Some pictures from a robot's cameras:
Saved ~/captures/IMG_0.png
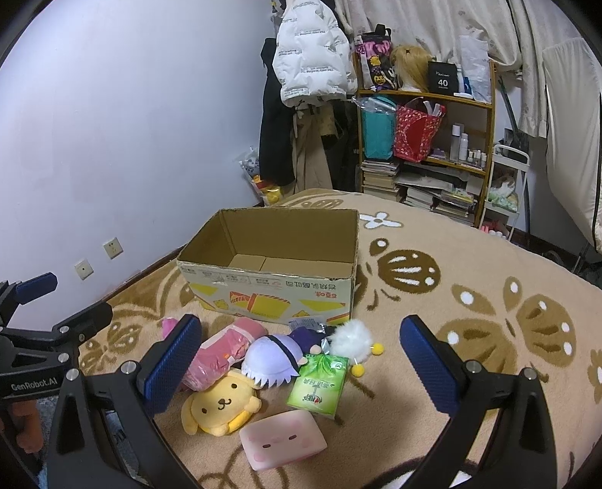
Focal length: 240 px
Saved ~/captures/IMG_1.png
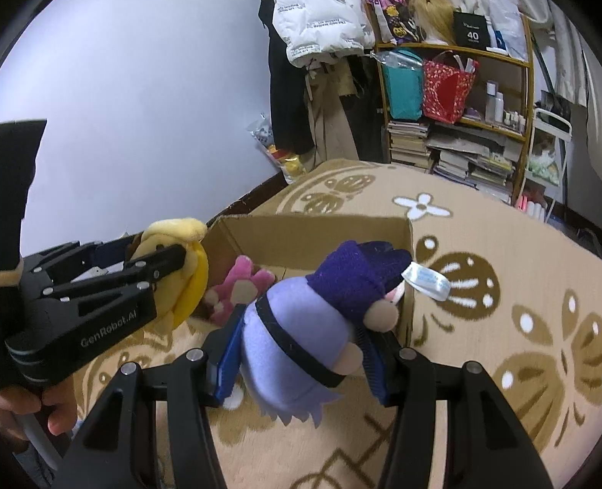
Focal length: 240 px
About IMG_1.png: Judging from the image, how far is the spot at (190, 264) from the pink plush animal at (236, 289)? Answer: The pink plush animal at (236, 289) lies at a distance from the spot at (190, 264) of about 14.1 centimeters.
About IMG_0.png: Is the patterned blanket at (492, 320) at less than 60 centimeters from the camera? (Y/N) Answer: Y
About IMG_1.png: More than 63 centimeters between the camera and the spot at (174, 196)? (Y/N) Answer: Y
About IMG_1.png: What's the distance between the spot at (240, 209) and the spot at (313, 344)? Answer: The direct distance between the spot at (240, 209) and the spot at (313, 344) works out to 129.8 centimeters.
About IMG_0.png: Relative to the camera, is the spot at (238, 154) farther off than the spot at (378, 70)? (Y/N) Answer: Y
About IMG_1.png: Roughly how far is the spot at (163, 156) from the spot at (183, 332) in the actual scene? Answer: As the crow flies, the spot at (163, 156) to the spot at (183, 332) is 89.5 centimeters.
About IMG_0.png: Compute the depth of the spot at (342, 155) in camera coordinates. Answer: The range from the camera to the spot at (342, 155) is 125.7 centimeters.
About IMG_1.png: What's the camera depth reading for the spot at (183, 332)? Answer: The camera's distance to the spot at (183, 332) comes out to 33.2 centimeters.
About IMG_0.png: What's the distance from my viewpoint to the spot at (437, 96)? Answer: Measured from the camera, the spot at (437, 96) is 77.2 centimeters away.
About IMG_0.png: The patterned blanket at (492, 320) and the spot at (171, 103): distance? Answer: The actual distance between the patterned blanket at (492, 320) and the spot at (171, 103) is close to 139.3 centimeters.
